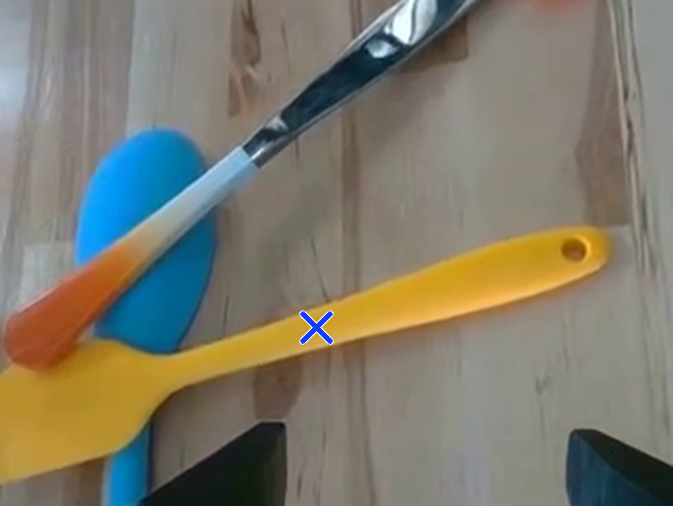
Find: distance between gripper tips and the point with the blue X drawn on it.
10.0 cm

